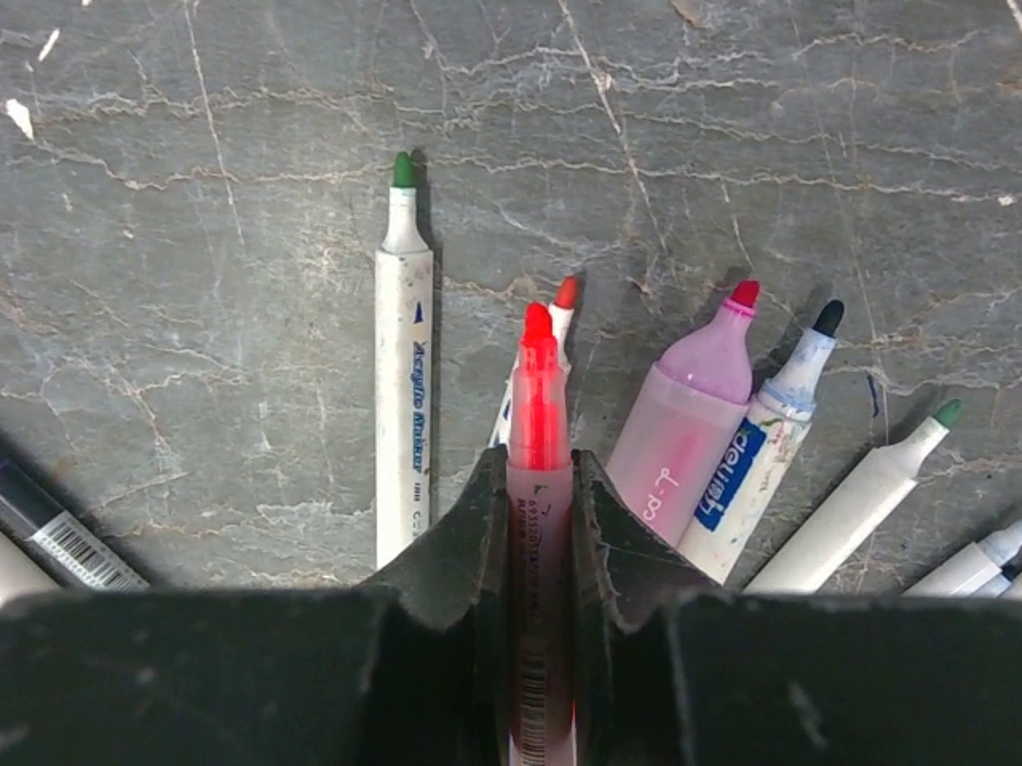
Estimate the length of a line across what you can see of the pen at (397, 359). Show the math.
True span ≈ 1.3 cm
Endpoints: (374, 359), (430, 359)
Span in the image = 430 − 374 = 56 px
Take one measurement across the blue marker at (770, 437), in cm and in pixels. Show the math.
True span ≈ 1.3 cm
Endpoints: (742, 422), (796, 451)
Span in the image = √((796 − 742)² + (451 − 422)²) = 61 px
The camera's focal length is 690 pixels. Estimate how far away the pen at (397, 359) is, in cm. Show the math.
Depth = focal length × true span / span in the image = 690 × 1.3 / 56 = 16.0 cm
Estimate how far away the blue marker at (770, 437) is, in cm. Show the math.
Depth = focal length × true span / span in the image = 690 × 1.3 / 61 = 14.7 cm
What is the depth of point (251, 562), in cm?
18.7
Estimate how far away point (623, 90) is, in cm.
14.2
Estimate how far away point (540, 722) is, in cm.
10.6
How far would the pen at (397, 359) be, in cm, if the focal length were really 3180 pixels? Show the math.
Depth = focal length × true span / span in the image = 3180 × 1.3 / 56 = 73.8 cm
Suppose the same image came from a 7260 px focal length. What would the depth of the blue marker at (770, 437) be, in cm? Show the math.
Depth = focal length × true span / span in the image = 7260 × 1.3 / 61 = 154.7 cm
